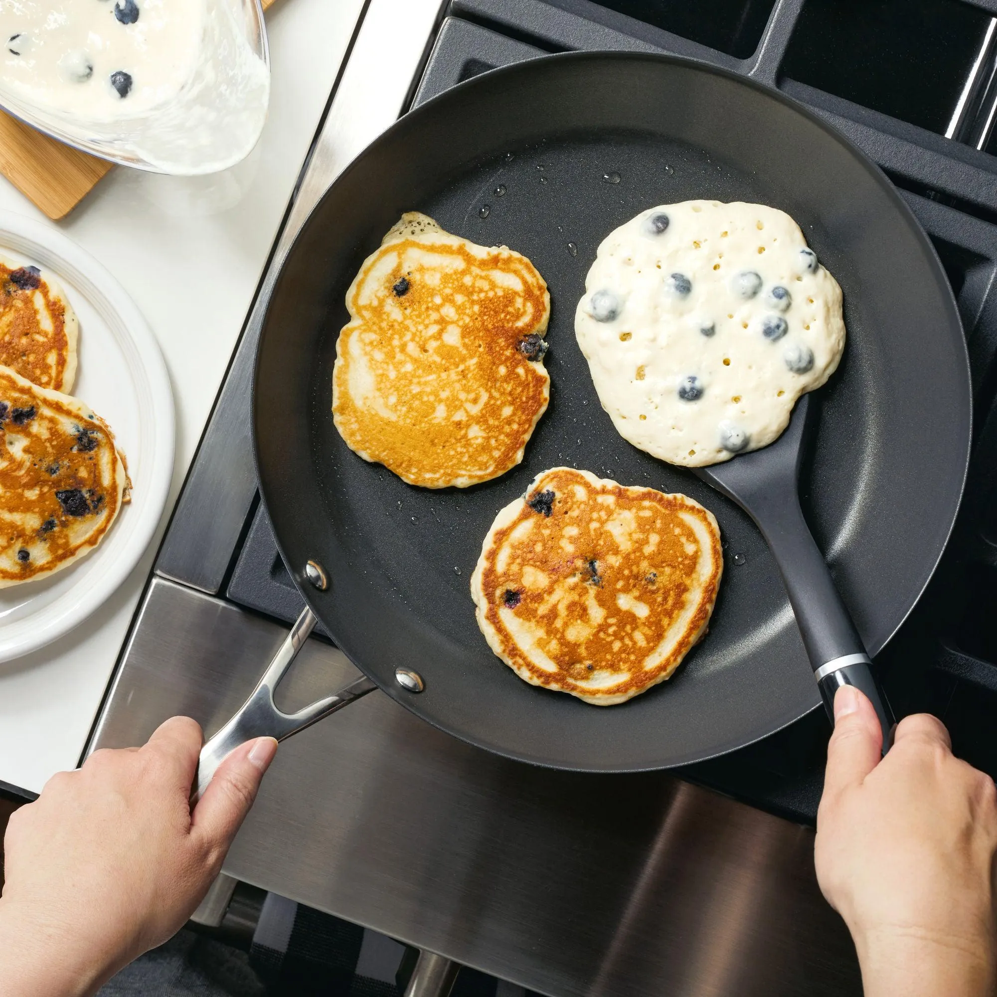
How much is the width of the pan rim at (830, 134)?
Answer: about 29.2 cm
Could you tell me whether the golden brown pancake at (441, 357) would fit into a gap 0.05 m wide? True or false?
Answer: false
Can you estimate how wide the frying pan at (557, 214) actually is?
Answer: about 31.3 cm
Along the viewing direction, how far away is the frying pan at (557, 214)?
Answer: about 59.5 cm
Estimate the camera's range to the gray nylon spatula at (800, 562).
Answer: about 55.8 cm
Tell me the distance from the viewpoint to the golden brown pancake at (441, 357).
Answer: about 59.0 cm
